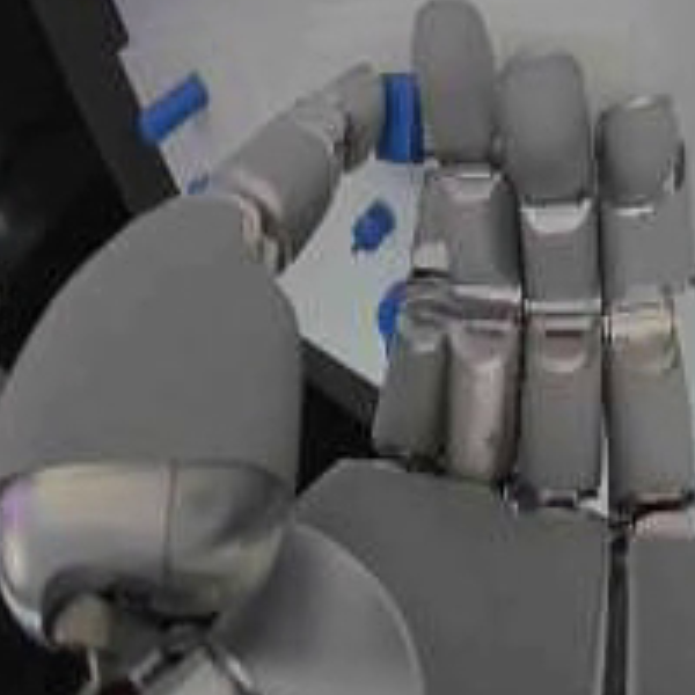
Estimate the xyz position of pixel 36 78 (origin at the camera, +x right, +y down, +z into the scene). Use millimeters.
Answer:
(-450, -279, 533)

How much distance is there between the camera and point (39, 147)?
0.588 meters

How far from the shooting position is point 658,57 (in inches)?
3.33

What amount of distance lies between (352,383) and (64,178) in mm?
554

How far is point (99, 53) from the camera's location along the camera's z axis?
37.1 centimetres

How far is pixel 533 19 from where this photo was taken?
0.325ft

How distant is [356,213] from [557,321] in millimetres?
138

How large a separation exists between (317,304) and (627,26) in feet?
0.838

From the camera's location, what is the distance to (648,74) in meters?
0.089

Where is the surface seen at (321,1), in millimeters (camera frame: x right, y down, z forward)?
(-10, -95, 143)

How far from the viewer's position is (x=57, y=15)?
41.5cm

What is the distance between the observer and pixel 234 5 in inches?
6.92

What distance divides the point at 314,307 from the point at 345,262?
3.36 inches

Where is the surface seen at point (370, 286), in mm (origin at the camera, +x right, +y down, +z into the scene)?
(12, -26, 252)

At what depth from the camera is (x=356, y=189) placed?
0.653ft

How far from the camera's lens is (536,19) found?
0.099m

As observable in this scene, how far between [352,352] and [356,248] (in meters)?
0.147

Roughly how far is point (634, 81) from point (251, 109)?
0.174m
